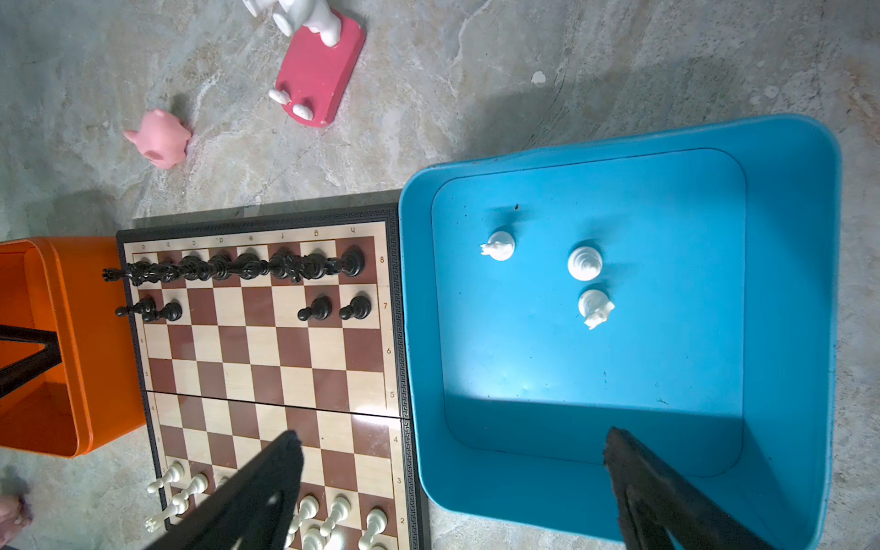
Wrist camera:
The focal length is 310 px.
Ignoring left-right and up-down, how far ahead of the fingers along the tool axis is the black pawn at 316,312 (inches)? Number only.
5.0
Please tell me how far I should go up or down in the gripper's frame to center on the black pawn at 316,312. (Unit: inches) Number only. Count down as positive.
1.5
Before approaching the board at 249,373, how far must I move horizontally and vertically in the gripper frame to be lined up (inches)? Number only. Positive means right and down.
-6.7, 4.0
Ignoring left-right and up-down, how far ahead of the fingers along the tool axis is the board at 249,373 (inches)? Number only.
5.4
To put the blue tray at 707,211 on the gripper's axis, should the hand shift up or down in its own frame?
up
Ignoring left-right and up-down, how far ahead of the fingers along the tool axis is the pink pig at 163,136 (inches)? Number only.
8.3
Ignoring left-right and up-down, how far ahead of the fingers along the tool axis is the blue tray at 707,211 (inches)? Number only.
4.2
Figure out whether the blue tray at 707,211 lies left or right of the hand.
right
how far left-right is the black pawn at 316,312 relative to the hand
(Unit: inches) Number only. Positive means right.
-3.7
